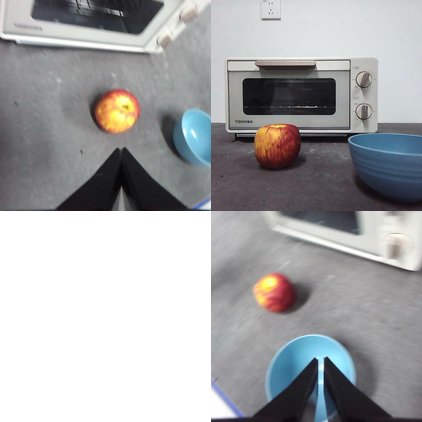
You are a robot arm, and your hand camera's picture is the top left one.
if the hand moves 0.09 m straight ahead, does it still fall short of the apple at pixel 116,111
Return JSON.
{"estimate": true}
Which direction and how far sideways to align the fingertips with the apple at pixel 116,111? Answer in meters. Return JSON. Positive means right.
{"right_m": -0.008}
Does the bowl at pixel 200,138 appear on the left or right relative to the tool tip? Return JSON.
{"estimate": "right"}
Would moving the gripper 0.4 m in its pointing direction leave it still before the bowl at pixel 200,138? Return JSON.
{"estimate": false}
